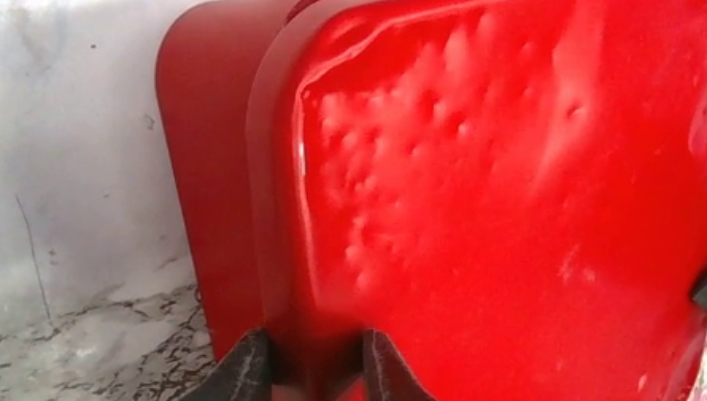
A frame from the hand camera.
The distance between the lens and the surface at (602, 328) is 20.8 cm.
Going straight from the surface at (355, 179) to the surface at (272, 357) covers 4.0 cm.
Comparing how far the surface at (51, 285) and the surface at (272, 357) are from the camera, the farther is the surface at (51, 285).
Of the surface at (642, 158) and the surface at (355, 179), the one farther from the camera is the surface at (642, 158).
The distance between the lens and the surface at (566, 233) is 18.2 cm.
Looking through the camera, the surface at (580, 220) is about 18.5 cm away.
